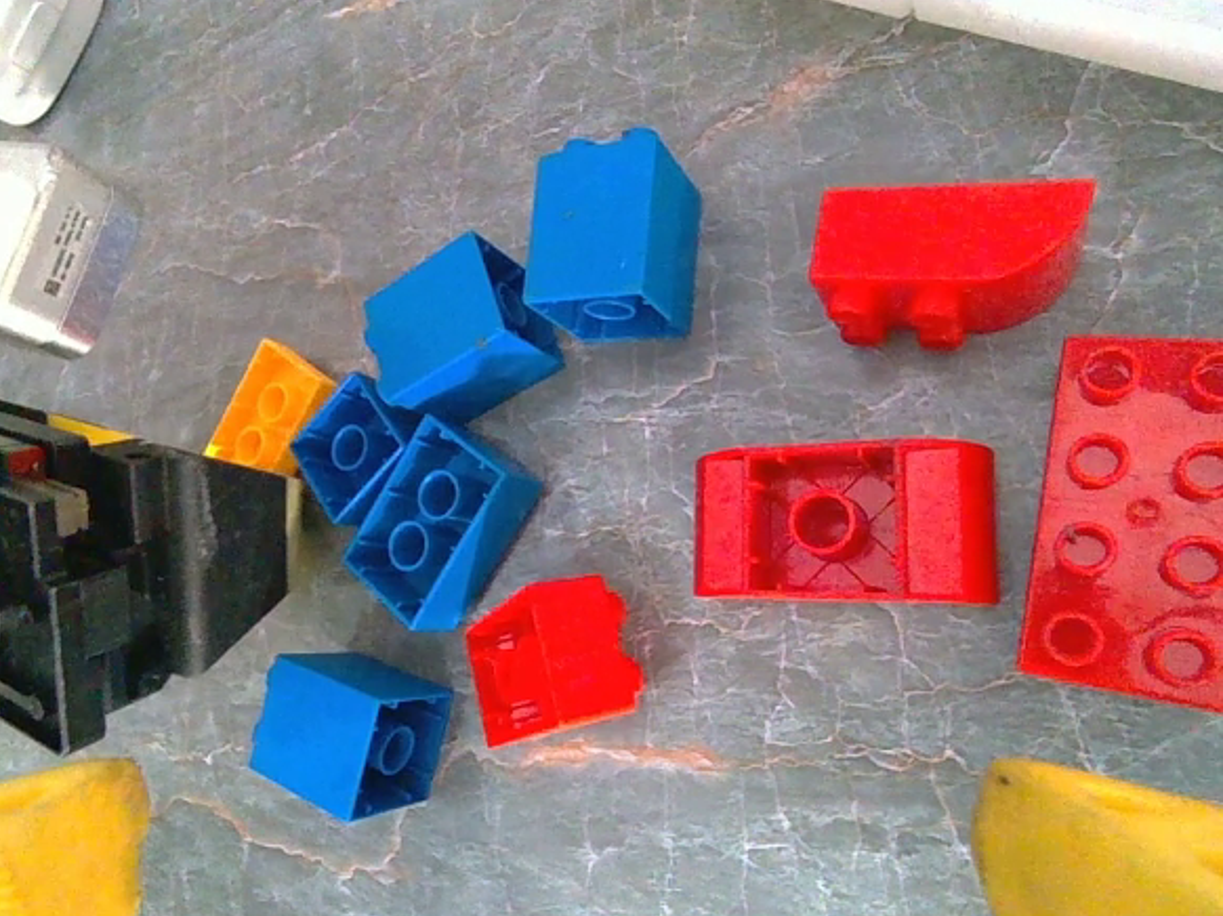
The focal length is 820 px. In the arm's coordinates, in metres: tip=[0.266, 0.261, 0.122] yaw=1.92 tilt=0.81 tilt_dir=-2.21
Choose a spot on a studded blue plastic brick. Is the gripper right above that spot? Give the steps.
Studded blue plastic brick: at (614, 251)
Going straight down, the gripper lands at: (800, 728)
Error right in the image: about -0.026 m
Error up in the image: about 0.106 m
Image right, in the arm's axes = (cos(yaw), sin(yaw)) = (cos(1.92), sin(1.92)) = (-0.342, 0.940)
Image up, in the arm's axes = (-sin(yaw), cos(yaw)) = (-0.940, -0.342)
Move = error right * image right + error up * image up = -0.026 * (-0.342, 0.940) + 0.106 * (-0.940, -0.342) = (-0.091, -0.061) m
Target = tip + move = (0.266, 0.261) + (-0.091, -0.061) = (0.175, 0.200) m
Distance to move = sqrt((-0.091)^2 + (-0.061)^2) = 0.110 m
Lined up (within 0.02 m)? 0.110 >= 0.02, so no
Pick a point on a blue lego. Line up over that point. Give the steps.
Blue lego: at (351, 727)
Going straight down, the gripper lands at: (800, 728)
Error right in the image: about -0.102 m
Error up in the image: about -0.001 m
Image right, in the arm's axes = (cos(yaw), sin(yaw)) = (cos(1.92), sin(1.92)) = (-0.342, 0.940)
Image up, in the arm's axes = (-sin(yaw), cos(yaw)) = (-0.940, -0.342)
Move = error right * image right + error up * image up = -0.102 * (-0.342, 0.940) + (-0.001) * (-0.940, -0.342) = (0.036, -0.096) m
Target = tip + move = (0.266, 0.261) + (0.036, -0.096) = (0.302, 0.165) m
Distance to move = sqrt(0.036^2 + (-0.096)^2) = 0.103 m
Lined up already (within 0.02 m)? 0.103 >= 0.02, so no
